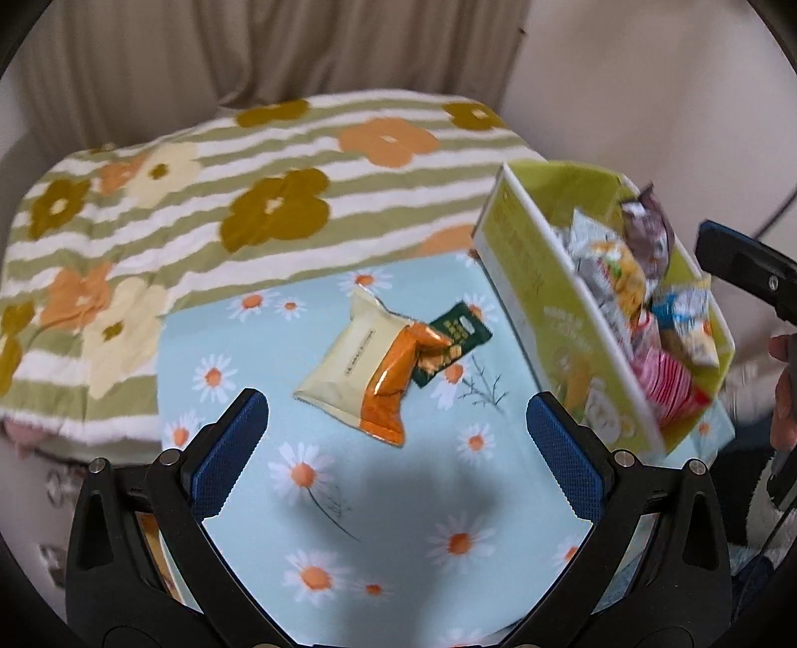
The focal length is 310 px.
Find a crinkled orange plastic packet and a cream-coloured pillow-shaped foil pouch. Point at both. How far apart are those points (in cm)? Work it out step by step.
Crinkled orange plastic packet: at (394, 384), depth: about 24.1 cm
Cream-coloured pillow-shaped foil pouch: at (344, 364), depth: about 24.5 cm
Gap across the image: about 4.3 cm
Depth gap = 24.5 - 24.1 = 0.4 cm
Total distance = sqrt(gap across the image^2 + depth gap^2) = sqrt(4.3^2 + 0.4^2) = 4.3 cm
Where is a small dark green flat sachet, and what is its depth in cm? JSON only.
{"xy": [456, 339], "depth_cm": 30.6}
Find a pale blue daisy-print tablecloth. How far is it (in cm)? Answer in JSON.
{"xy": [349, 529], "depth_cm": 21.1}
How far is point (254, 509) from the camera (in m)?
0.206
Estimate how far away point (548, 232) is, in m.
0.231
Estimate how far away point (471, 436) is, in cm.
26.5
